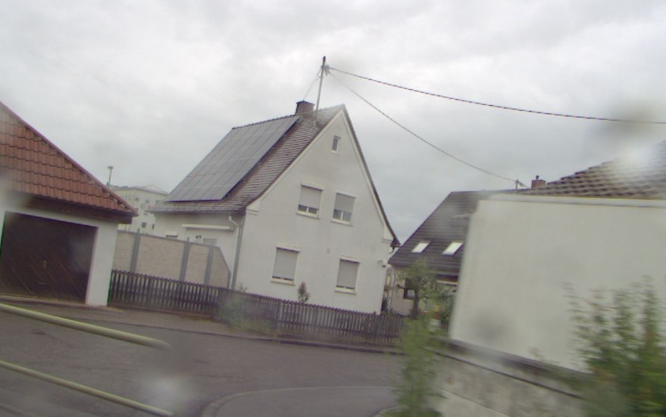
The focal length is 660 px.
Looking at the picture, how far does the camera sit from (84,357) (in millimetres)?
9366

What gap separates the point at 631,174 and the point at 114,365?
7.87m

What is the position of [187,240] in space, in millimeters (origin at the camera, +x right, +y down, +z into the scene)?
(-6435, 1357, 28803)

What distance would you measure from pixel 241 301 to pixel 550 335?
16.2 m

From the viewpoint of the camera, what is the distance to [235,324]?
2077 centimetres

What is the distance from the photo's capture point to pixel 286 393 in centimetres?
903

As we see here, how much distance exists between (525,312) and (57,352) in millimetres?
6733

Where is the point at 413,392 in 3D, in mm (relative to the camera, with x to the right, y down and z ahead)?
(645, 1428, 5278)

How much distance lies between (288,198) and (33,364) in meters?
18.3

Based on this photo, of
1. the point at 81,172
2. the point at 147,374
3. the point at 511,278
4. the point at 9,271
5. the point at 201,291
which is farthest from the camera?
the point at 201,291

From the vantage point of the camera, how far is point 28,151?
1739 cm

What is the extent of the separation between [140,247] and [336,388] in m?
14.0

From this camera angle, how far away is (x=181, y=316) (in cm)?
2190

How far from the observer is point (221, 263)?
2466cm

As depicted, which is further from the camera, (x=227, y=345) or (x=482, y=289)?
(x=227, y=345)

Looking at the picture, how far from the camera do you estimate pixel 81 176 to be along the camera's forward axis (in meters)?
18.1

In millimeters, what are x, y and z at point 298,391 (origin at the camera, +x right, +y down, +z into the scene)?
(-501, 2552, 9384)

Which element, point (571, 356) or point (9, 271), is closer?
point (571, 356)

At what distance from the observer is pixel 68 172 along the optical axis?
58.5 ft

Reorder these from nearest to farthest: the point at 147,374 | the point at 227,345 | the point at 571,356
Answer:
the point at 571,356 → the point at 147,374 → the point at 227,345

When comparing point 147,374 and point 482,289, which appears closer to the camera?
point 482,289

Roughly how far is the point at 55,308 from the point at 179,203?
14.1 metres

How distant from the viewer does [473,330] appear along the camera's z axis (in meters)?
6.26
